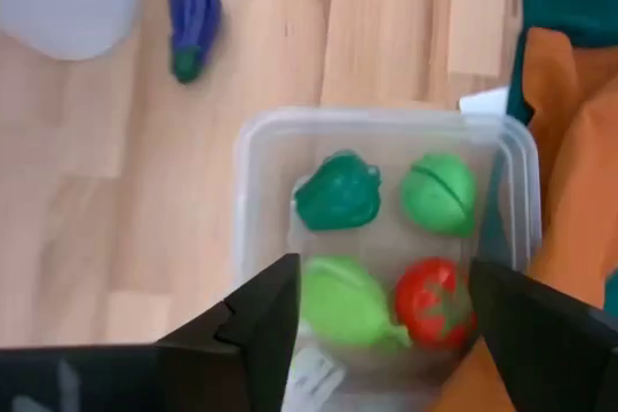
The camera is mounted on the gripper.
If the items were listed from top to bottom as they appear in the image, would the tupperware come after the purple produce?
(1) no
(2) yes
2
To set a cup down right next to the purple produce, which side of the image should it go on, right or left?
(1) left
(2) right
1
Splitting the photo down the middle, which half would be safe to throw away if the purple produce is needed, left or right?
(1) left
(2) right
2
